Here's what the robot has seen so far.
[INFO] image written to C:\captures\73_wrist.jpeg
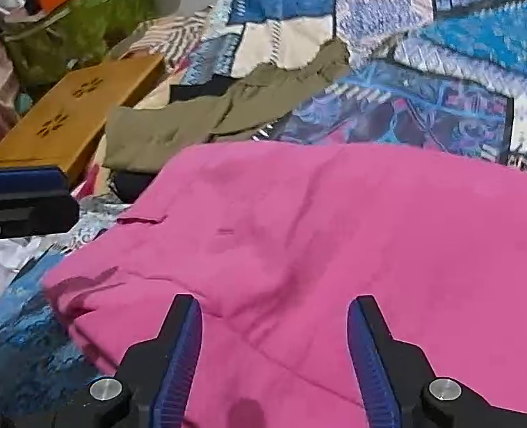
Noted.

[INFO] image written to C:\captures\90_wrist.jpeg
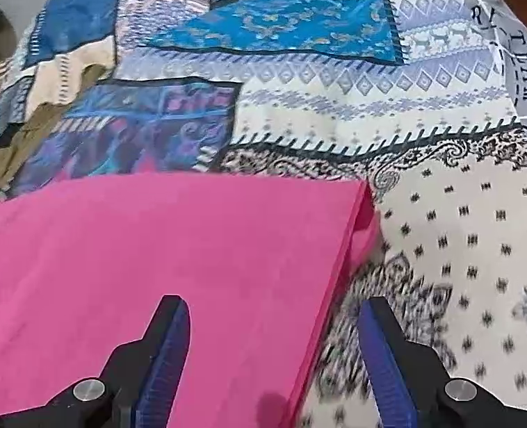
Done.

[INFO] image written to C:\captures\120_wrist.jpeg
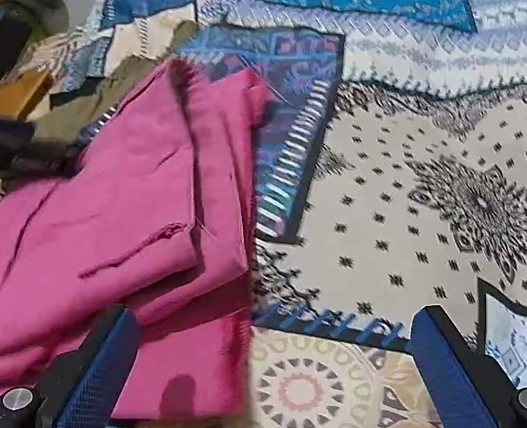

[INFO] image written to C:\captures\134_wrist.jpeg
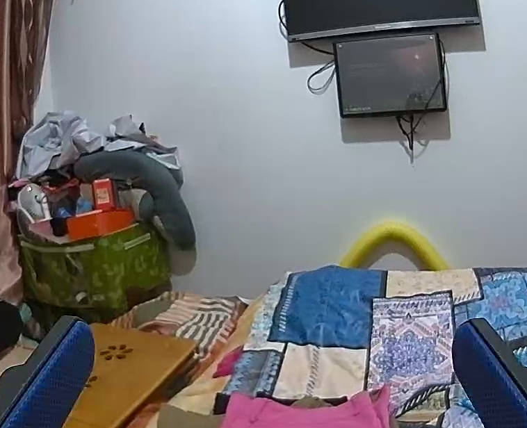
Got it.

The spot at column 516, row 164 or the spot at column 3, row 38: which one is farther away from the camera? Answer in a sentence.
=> Between the spot at column 516, row 164 and the spot at column 3, row 38, the object deeper in the scene is the spot at column 3, row 38.
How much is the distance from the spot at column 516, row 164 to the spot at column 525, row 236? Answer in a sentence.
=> The distance of the spot at column 516, row 164 from the spot at column 525, row 236 is about 27.8 centimetres.
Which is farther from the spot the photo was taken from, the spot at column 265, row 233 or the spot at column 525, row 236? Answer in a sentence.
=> Out of the spot at column 265, row 233 and the spot at column 525, row 236, the one further from the camera is the spot at column 265, row 233.
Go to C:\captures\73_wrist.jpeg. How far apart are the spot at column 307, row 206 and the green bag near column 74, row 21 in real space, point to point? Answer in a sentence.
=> The distance of the spot at column 307, row 206 from the green bag near column 74, row 21 is about 152.2 centimetres.
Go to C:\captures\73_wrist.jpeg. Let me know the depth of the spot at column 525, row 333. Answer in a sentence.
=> The spot at column 525, row 333 has a depth from the camera of 16.9 centimetres.
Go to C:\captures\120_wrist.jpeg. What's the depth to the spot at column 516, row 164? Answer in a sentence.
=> The distance between the lens and the spot at column 516, row 164 is 26.5 centimetres.
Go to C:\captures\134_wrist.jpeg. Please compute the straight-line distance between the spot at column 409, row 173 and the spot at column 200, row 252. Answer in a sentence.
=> The actual distance between the spot at column 409, row 173 and the spot at column 200, row 252 is close to 97.9 centimetres.
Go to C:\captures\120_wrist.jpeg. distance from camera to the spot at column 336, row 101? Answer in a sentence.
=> The scene depth at the spot at column 336, row 101 is 34.1 centimetres.
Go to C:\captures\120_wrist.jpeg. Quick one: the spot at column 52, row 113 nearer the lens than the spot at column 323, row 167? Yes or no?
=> no
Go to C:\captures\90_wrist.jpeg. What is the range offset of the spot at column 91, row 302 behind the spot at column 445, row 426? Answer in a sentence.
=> Taking the spot at column 445, row 426 as the reference, the spot at column 91, row 302 is farther away by 13.1 centimetres.
